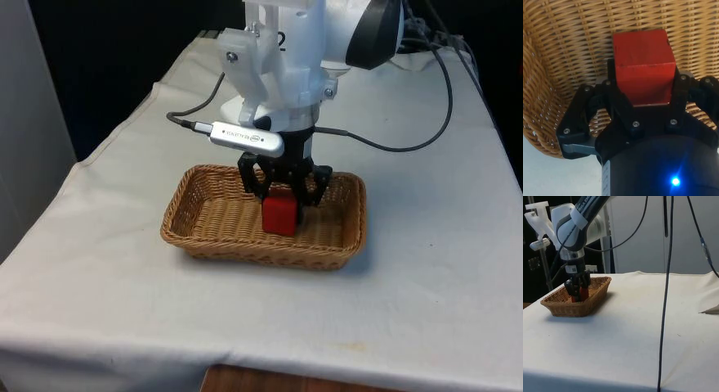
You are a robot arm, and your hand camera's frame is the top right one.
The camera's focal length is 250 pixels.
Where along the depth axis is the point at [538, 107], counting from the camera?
It's 0.254 metres away.
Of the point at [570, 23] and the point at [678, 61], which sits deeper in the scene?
The point at [678, 61] is further.
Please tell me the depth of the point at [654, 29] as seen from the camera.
Maybe 0.249 metres.
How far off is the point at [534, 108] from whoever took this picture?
I'd estimate 0.248 metres.
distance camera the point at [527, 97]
Its depth is about 0.237 metres.
